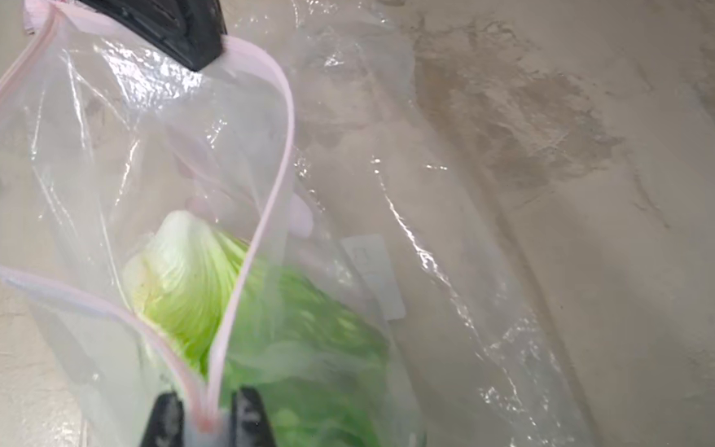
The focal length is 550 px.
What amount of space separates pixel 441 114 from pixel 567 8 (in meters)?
0.133

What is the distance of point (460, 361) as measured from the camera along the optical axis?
12.96 inches

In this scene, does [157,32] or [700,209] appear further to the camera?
[700,209]

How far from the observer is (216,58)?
189 millimetres

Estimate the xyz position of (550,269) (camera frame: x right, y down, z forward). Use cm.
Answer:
(9.9, 1.9, 35.4)

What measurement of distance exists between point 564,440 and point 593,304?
69 mm

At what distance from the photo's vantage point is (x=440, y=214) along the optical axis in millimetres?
369

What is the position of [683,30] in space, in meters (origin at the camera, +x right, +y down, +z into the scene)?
(0.214, -0.128, 0.436)

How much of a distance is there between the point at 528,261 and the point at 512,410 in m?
0.078

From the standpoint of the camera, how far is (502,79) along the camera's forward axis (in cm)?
42.0

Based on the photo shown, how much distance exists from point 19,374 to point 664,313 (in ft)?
1.181

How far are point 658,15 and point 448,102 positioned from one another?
0.160 m

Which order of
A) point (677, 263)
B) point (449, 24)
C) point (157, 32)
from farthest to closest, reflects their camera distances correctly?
point (449, 24), point (677, 263), point (157, 32)

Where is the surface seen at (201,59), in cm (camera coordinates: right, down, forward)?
(-5.5, -5.4, 18.5)

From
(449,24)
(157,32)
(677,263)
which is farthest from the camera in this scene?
(449,24)

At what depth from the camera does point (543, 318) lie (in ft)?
1.118

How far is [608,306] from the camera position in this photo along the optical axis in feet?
1.132

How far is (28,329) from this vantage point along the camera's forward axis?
33.2 centimetres

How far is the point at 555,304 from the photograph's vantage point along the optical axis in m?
0.345

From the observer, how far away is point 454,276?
1.149 ft

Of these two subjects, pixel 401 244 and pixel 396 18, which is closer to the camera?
pixel 401 244

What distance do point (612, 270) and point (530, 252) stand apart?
1.53 inches
